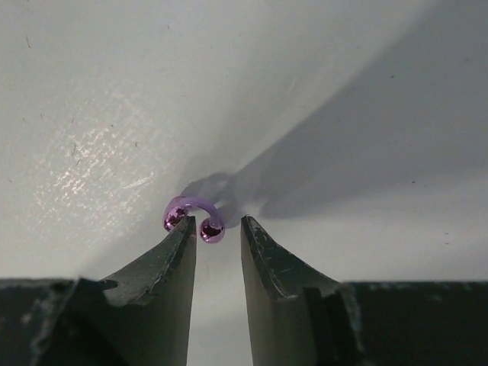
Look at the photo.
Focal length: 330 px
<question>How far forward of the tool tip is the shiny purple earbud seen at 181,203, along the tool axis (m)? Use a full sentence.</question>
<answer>The shiny purple earbud seen at 181,203 lies ahead of the gripper tips, along the gripper axis, by 0.012 m.</answer>
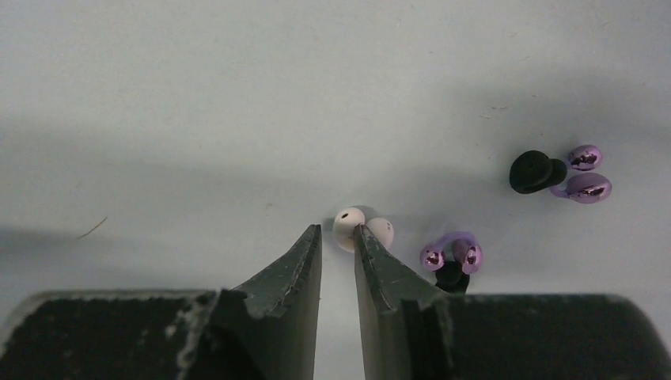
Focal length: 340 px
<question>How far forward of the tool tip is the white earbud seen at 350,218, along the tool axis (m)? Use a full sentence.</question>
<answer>The white earbud seen at 350,218 lies ahead of the gripper tips, along the gripper axis, by 0.006 m.</answer>
